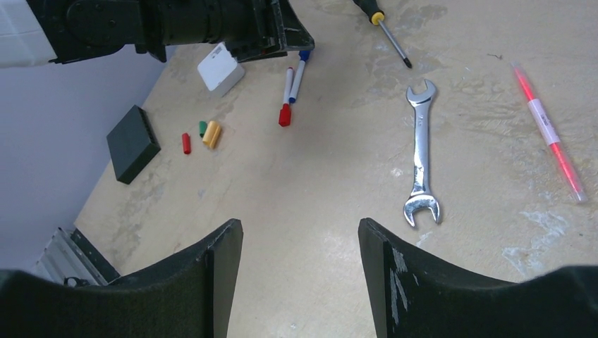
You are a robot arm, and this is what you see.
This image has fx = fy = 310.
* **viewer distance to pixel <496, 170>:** 11.2 in
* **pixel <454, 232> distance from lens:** 11.1 in
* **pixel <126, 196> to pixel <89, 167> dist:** 6.3 in
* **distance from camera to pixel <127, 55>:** 26.2 in
